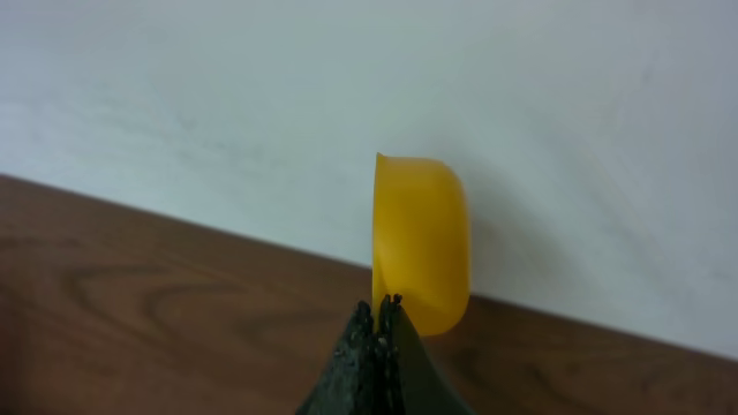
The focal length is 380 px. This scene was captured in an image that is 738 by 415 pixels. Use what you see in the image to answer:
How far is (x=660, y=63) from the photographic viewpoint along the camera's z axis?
237 mm

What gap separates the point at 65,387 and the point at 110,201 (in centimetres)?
22.5

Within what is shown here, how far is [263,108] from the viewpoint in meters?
0.312

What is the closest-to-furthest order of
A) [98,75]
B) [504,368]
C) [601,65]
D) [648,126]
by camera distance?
[601,65] < [648,126] < [98,75] < [504,368]

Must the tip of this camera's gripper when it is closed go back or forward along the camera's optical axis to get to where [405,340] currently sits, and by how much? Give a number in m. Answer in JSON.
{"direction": "back", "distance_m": 0.019}

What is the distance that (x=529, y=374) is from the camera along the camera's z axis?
0.388 m

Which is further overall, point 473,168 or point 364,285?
point 364,285

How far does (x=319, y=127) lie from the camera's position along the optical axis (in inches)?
12.36

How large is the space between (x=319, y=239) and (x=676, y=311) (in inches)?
15.51

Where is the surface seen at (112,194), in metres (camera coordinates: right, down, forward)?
(-0.313, -0.014, 0.459)

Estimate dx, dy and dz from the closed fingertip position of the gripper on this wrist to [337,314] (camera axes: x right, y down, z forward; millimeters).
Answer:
(-30, 83, 312)

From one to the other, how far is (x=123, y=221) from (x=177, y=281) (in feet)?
0.383

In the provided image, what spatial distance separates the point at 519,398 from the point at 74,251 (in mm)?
506

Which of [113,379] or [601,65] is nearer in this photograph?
[601,65]

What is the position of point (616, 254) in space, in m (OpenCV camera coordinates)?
(0.243, 0.047, 0.359)

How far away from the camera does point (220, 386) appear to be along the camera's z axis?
348 millimetres

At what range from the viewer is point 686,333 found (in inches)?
16.42

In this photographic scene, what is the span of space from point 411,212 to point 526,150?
22.5 centimetres

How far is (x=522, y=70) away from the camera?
257mm

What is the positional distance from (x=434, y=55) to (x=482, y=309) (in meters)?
0.295

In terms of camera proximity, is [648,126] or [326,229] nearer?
[648,126]

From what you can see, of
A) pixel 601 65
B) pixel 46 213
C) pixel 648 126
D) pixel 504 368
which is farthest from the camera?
pixel 46 213

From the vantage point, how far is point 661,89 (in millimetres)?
247

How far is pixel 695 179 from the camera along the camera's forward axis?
0.940 ft

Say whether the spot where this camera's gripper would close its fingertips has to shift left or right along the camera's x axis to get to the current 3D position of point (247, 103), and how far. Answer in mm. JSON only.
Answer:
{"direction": "left", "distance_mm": 98}

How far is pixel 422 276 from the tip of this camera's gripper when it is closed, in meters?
0.025

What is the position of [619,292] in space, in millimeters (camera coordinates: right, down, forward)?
(271, 93, 395)
